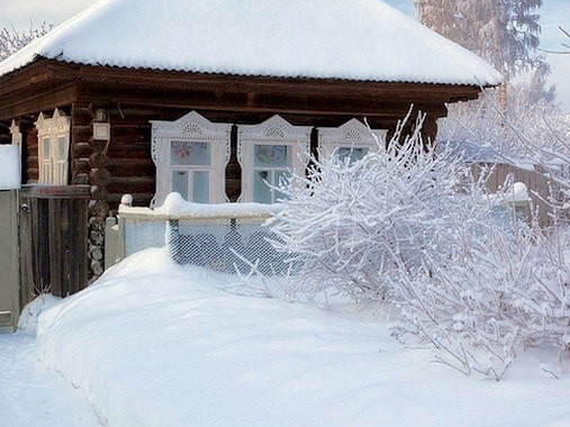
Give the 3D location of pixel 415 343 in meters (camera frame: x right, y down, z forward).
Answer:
(0.76, 0.75, 4.75)

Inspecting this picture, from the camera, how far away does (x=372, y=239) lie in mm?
6408

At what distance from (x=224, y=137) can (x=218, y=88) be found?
0.80 m

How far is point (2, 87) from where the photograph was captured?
42.3ft

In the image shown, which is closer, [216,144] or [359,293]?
[359,293]

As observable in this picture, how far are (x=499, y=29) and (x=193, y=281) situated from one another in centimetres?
2990

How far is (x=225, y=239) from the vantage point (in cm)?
832

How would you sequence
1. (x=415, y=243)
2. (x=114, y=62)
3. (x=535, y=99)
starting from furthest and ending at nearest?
(x=535, y=99)
(x=114, y=62)
(x=415, y=243)

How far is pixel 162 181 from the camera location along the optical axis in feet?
37.7

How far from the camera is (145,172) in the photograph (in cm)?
1155

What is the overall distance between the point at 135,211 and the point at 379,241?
3521mm

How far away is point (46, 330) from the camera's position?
8.06 m

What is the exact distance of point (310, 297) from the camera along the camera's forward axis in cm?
684

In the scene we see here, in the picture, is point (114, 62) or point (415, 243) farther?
point (114, 62)

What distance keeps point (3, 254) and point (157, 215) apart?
6.86 feet

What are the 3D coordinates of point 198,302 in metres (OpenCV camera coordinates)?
(-0.72, 0.74, 6.60)

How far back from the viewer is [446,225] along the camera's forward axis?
658cm

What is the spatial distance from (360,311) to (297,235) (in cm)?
80

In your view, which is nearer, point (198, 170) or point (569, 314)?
point (569, 314)

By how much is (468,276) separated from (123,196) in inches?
276

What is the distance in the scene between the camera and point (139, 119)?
450 inches

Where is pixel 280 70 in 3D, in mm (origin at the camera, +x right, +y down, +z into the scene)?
(-63, -2054, 11343)

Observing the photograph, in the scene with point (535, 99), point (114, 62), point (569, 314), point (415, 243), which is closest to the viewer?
point (569, 314)
